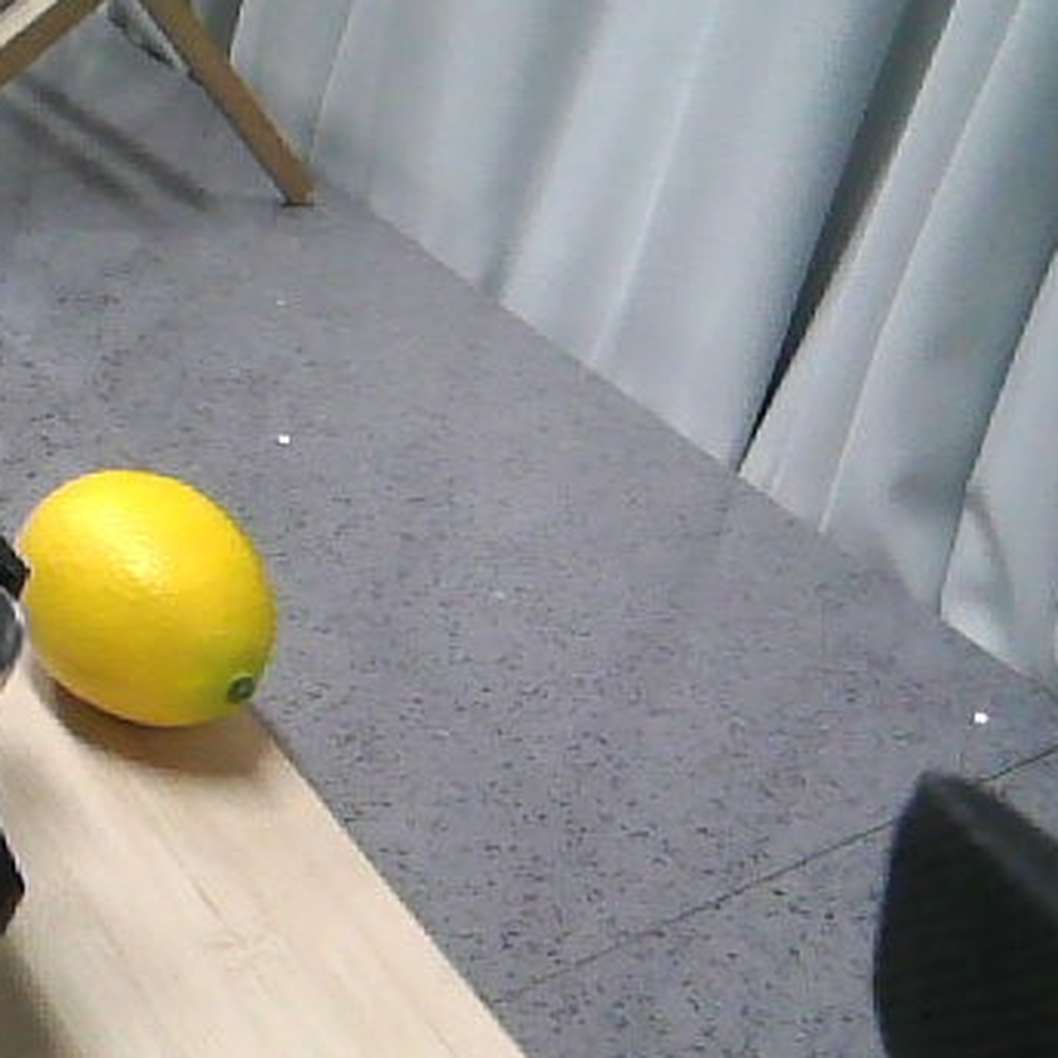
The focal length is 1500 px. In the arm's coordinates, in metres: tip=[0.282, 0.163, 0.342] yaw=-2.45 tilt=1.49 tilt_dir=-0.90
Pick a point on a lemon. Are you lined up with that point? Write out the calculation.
Lemon: pixel (152, 595)
Going straight down, the gripper lands: below the picture
Error right in the picture ≈ -0.040 m
Error up in the picture ≈ 0.255 m
Picture right, in the arm's axes = (cos(yaw), sin(yaw)) = (cos(-2.45), sin(-2.45)) = (-0.770, -0.638)
Picture up, in the arm's axes = (-sin(yaw), cos(yaw)) = (0.638, -0.770)
Move = error right · picture right + error up · picture up = -0.040 · (-0.770, -0.638) + 0.255 · (0.638, -0.770) = (0.193, -0.171) m
New position = tip + move = (0.282, 0.163) + (0.193, -0.171) = (0.475, -0.008) m
Distance to move = √(0.193² + (-0.171)²) = 0.258 m
Lined up (within 0.02 m)? 0.258 ≥ 0.02, so no
